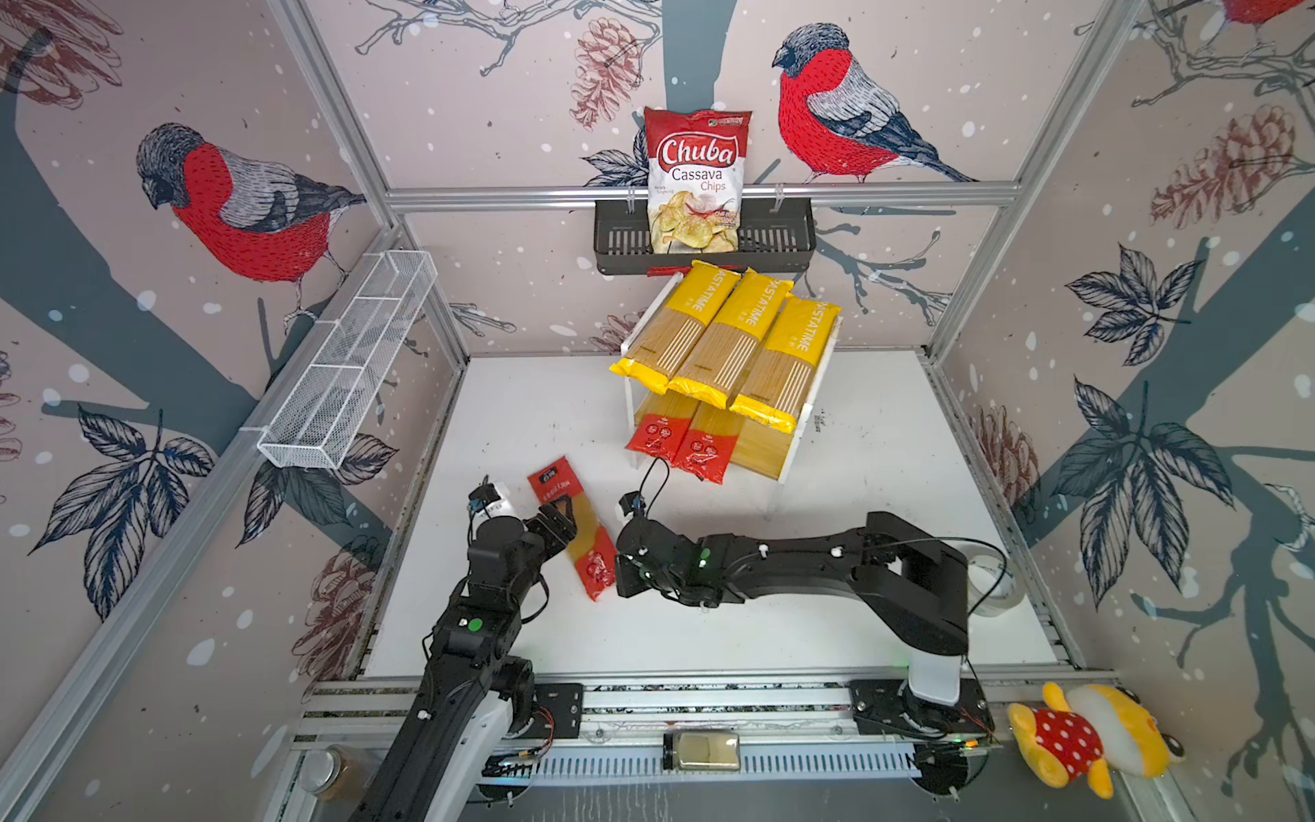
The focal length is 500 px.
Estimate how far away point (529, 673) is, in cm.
68.2
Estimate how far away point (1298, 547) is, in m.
0.54
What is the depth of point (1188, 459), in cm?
64.9
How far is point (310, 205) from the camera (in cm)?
79.2
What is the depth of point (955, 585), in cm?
48.9
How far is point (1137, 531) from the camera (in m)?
0.73
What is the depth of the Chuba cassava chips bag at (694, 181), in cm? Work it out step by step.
Edges: (647, 180), (742, 182)
Real span ~ 16.8 cm
Span in pixels = sqrt((742 - 647)**2 + (182 - 180)**2) = 95 px
Depth = focal length * real span / span in pixels = 500 * 16.8 / 95 = 88.4 cm
